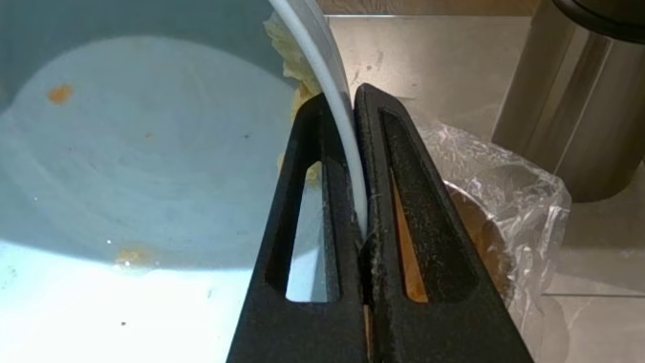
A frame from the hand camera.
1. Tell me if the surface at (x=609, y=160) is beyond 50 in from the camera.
no
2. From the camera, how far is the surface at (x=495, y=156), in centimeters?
60.1 cm
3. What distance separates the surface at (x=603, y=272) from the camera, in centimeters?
87.5 cm
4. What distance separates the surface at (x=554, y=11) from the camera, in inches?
29.9 in
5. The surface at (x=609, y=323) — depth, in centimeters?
83.1 cm
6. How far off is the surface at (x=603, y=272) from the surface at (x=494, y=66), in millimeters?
434 mm
